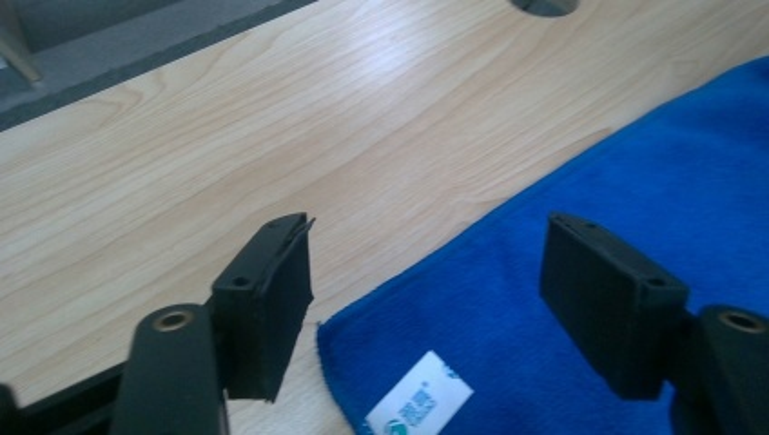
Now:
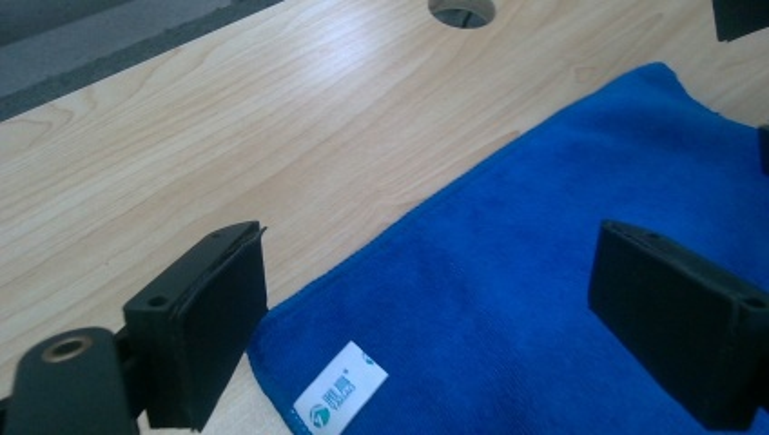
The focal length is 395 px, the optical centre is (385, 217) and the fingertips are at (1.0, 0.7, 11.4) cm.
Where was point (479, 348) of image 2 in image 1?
[575, 369]
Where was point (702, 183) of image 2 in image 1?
out of view
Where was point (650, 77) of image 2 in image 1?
[763, 71]
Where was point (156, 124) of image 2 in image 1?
[223, 108]
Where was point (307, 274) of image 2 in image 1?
[379, 273]
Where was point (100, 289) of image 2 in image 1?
[165, 275]
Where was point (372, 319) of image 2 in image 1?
[453, 328]
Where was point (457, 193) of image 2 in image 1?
[544, 192]
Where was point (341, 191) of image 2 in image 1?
[416, 185]
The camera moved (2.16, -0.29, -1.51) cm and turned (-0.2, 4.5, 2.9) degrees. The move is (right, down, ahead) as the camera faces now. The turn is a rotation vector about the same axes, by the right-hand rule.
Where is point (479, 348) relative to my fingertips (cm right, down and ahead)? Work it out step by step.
In image 1: (575, 369)
Lens distortion: small
Without the rotation = (575, 369) rotated by (0.2, -4.5, -2.9) degrees = (545, 354)
Shift in x = 545 - 479 = 66 px
Pixels from centre = 545 - 385 = 160 px
Depth = (focal length · move right - pixels from centre · move ahead) / shift = (395 · 2.16 - 160 · (-1.51)) / 66 = (853.2 - (-241.6)) / 66 = 1094.8 / 66 = 16.6 cm
Right of the camera = (x - centre x) · depth / focal length = (479 - 385) · 16.6 / 395 = 4.0 cm
Down from the camera = (y - centre y) · depth / focal length = (348 - 217) · 16.6 / 395 = 5.5 cm
From the fingertips = (right, down, depth) - fingertips = (4.0, 5.5, 16.6) - (1.0, 0.7, 11.4) = (3.0, 4.8, 5.2) cm
Between the fingers? no
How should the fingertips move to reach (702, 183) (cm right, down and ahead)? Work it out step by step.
In image 1: out of view, so can't triangulate
Depth ≈ 21.0 cm
Right of the camera ≈ 17.1 cm
Down from the camera ≈ -1.8 cm
From the fingertips = (right, down, depth) - fingertips = (17.1, -1.8, 21.0) - (1.0, 0.7, 11.4) = (16.1, -2.5, 9.6) cm
Between the fingers? no
